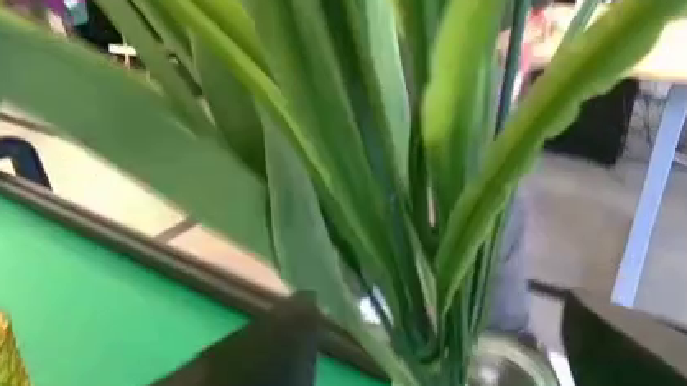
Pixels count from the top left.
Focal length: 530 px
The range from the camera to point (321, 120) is 99 mm.
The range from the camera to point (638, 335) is 76 mm.
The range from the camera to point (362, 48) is 94 mm.
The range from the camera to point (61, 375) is 348 mm.
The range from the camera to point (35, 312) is 406 mm.
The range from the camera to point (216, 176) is 109 mm.
